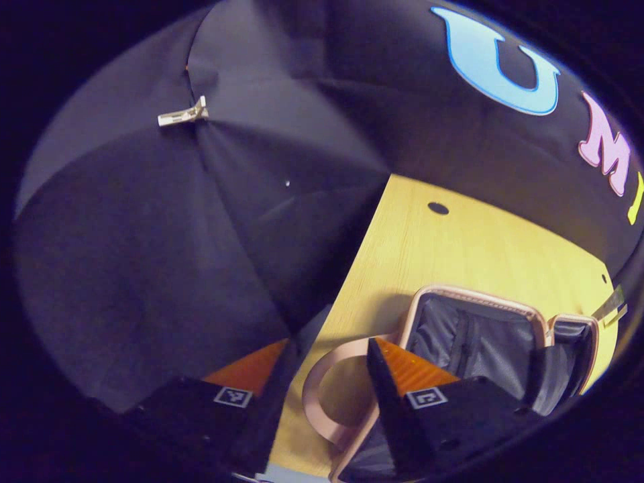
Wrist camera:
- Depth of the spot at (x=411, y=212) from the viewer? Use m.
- About 0.427m
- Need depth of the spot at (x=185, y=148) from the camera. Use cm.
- About 27.2cm
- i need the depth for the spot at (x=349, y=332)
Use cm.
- About 23.8cm
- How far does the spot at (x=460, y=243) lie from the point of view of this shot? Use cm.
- About 36.2cm
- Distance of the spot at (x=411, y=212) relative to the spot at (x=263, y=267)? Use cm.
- About 34.5cm
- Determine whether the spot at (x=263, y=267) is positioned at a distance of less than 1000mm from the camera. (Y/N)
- Y
